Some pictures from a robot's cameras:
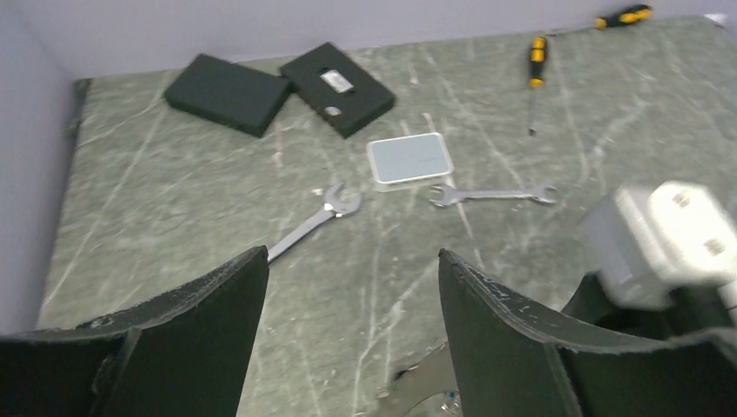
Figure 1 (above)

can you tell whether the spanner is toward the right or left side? Right.
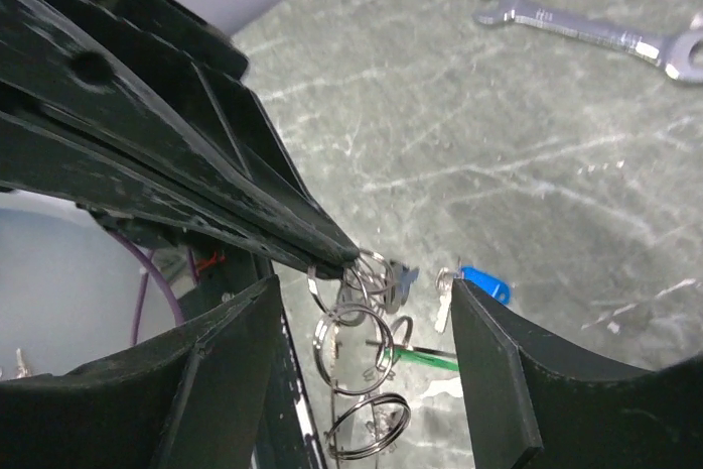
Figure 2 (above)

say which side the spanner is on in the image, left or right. Right.
